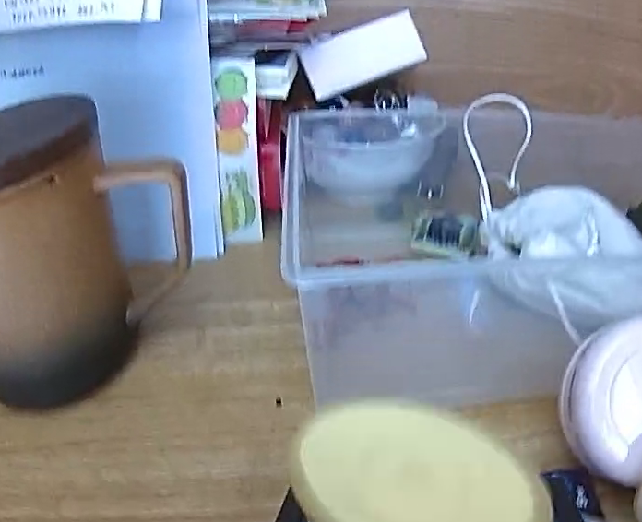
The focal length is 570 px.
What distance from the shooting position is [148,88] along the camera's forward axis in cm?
28.0

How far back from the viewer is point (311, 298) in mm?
183

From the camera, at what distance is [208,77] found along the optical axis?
28.0cm

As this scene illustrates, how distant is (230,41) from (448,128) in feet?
0.431

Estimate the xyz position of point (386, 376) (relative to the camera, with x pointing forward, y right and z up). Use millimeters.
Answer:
(209, 24, -43)

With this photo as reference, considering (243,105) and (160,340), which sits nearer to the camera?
(160,340)

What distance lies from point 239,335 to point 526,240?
0.144 metres

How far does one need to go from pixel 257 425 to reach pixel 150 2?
0.586 feet

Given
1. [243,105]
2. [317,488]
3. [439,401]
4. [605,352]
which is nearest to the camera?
[317,488]

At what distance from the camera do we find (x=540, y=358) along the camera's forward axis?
0.207 metres

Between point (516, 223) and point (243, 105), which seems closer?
point (516, 223)

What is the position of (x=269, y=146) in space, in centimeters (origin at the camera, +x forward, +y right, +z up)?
(32.7, -3.1, 6.7)

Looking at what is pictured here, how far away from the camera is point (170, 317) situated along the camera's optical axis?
0.930ft

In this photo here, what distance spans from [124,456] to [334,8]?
0.319 meters

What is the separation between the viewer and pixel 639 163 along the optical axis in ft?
1.063

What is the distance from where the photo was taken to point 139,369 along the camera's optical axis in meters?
0.251

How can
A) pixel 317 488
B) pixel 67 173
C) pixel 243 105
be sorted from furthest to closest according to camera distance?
1. pixel 243 105
2. pixel 67 173
3. pixel 317 488

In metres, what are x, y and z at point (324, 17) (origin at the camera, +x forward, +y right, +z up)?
(0.384, -0.004, 0.175)

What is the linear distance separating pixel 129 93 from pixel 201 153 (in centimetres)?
5.3

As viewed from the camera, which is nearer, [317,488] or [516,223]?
[317,488]

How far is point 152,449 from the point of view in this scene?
0.212m

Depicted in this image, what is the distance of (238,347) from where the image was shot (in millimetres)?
261

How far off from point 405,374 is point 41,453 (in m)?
0.158
